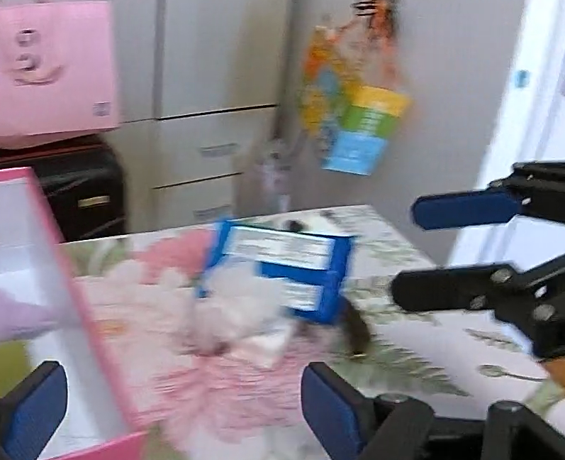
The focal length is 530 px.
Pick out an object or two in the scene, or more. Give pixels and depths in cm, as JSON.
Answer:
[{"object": "bench", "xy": [244, 434], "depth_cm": 36.1}, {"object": "flat blue-and-white pack", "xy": [285, 263], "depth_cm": 45.4}]

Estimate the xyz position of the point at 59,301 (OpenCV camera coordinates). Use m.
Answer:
(-0.155, 0.050, 0.346)

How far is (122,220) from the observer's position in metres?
0.997

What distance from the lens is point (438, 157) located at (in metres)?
0.940

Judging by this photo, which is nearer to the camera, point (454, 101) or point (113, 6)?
point (454, 101)

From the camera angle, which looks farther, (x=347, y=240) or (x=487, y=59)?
(x=487, y=59)

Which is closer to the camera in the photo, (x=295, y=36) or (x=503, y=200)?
(x=503, y=200)

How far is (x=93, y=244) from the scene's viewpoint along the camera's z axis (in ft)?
1.679

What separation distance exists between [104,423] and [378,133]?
32.03 inches

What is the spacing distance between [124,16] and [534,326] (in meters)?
1.054

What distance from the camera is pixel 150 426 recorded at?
1.143 ft

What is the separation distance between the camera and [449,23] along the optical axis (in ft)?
2.816

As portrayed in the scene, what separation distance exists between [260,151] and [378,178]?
417 millimetres

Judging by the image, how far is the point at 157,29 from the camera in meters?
1.071

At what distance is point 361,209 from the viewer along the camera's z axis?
2.241 ft

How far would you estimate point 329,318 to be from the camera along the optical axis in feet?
1.408

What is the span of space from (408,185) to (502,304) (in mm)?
863

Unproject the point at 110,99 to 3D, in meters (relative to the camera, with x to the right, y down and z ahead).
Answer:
(-0.314, -0.247, 0.928)
